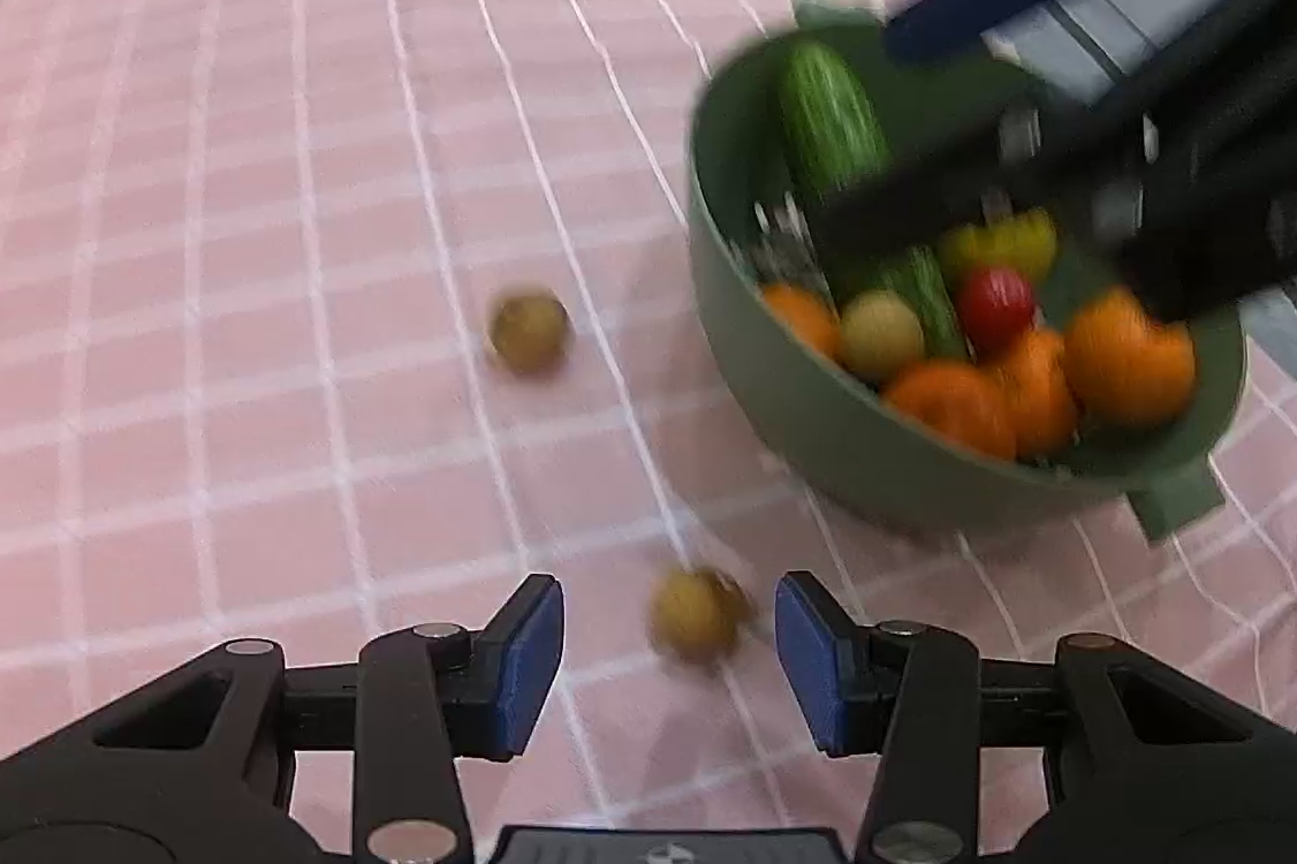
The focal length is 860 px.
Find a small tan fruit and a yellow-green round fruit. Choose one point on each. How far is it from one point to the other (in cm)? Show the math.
Small tan fruit: pixel (532, 330), depth ≈ 26.1 cm
Yellow-green round fruit: pixel (884, 340), depth ≈ 23.8 cm
Difference across the image ≈ 10.2 cm
Depth difference = 26.1 - 23.8 = 2.3 cm
Total distance = √(difference across the image² + depth difference²) = √(10.2² + 2.3²) = 10.5 cm
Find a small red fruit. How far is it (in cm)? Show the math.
Location: (993, 298)
Opposite edges: (978, 269), (1014, 342)
Apparent span = √((1014 - 978)² + (342 - 269)²) = 81 px
Actual span ≈ 2.6 cm
Depth = focal length × actual span / apparent span = 860 × 2.6 / 81 = 27.6 cm
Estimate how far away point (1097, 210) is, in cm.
9.6
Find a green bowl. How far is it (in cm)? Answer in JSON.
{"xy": [826, 423], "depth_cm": 21.0}
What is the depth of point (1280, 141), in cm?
7.6
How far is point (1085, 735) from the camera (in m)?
0.071
